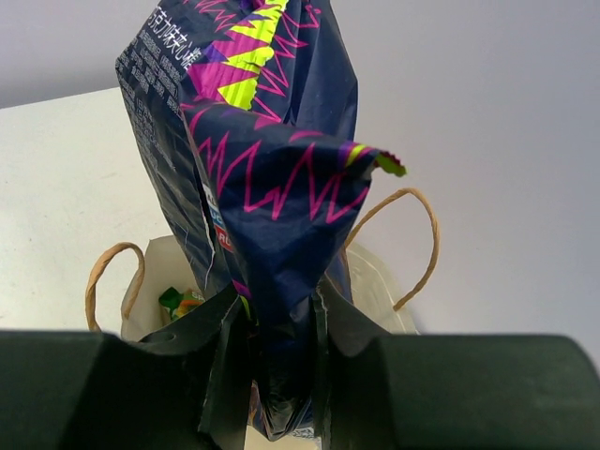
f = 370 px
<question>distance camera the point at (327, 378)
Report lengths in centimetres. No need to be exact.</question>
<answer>The camera is separated from the point at (327, 378) by 7 cm.</answer>
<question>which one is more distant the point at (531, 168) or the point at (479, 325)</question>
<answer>Of the point at (531, 168) and the point at (479, 325), the more distant from the viewpoint is the point at (479, 325).</answer>
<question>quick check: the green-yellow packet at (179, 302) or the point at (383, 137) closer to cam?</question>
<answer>Of the green-yellow packet at (179, 302) and the point at (383, 137), the one in front from the camera's view is the green-yellow packet at (179, 302).</answer>
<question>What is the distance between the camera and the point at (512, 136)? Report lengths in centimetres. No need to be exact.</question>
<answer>The camera is separated from the point at (512, 136) by 38 cm.</answer>
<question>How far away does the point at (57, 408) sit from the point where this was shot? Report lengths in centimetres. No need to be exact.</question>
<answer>Looking through the camera, the point at (57, 408) is about 3 cm away.</answer>
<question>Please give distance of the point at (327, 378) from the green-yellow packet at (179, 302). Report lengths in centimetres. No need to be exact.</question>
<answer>Straight-line distance, the point at (327, 378) to the green-yellow packet at (179, 302): 34 cm.</answer>
